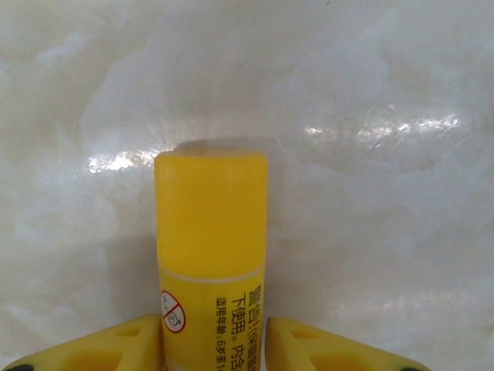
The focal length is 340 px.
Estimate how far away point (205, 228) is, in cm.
6.8
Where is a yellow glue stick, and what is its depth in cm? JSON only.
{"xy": [210, 189], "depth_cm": 6.6}
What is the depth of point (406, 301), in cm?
9.5
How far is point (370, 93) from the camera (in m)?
0.083
